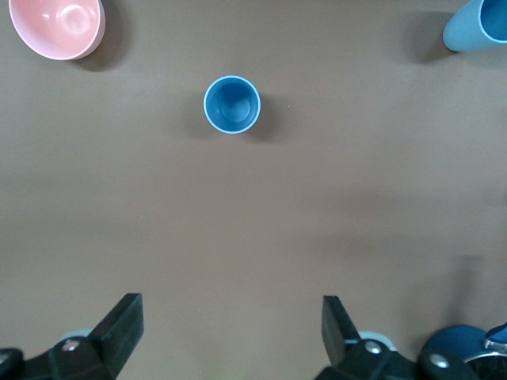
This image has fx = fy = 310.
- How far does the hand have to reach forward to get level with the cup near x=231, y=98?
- Roughly 379 millimetres.
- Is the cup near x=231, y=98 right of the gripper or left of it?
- Left.
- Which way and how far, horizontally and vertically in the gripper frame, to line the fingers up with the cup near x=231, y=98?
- Left by 26 millimetres; up by 175 millimetres.
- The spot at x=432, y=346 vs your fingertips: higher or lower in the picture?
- Lower.
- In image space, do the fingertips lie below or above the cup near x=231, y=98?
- Below.
